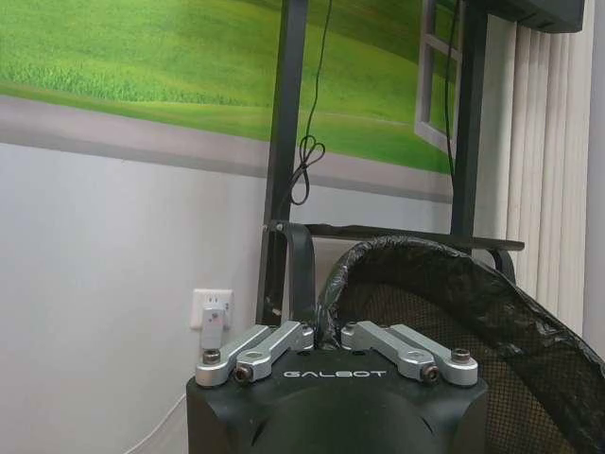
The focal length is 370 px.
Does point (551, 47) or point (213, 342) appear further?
point (551, 47)

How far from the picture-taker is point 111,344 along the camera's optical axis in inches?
28.88

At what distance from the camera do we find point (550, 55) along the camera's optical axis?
3.427 ft

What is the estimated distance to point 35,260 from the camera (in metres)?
0.68

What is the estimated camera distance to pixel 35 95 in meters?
0.68

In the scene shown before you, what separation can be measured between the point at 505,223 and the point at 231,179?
716 millimetres

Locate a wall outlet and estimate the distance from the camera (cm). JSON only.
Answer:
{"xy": [212, 298], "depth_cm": 80.5}

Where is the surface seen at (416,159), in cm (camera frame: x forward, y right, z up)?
(103.5, 31.2, 20.2)

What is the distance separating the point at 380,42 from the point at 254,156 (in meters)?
0.48

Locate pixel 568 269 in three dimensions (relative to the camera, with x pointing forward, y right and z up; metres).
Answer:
(1.071, 0.767, -0.108)

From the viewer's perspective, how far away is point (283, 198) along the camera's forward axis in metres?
0.72

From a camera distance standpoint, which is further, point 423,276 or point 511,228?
point 511,228

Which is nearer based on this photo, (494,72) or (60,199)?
(60,199)

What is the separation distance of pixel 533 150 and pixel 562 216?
21.7cm

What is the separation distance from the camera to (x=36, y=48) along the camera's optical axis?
675mm

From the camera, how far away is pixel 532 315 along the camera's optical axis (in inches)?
10.81

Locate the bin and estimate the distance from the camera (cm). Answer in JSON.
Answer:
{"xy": [454, 313], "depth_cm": 29.6}

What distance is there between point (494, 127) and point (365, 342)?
3.346ft

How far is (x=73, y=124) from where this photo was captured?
2.299ft
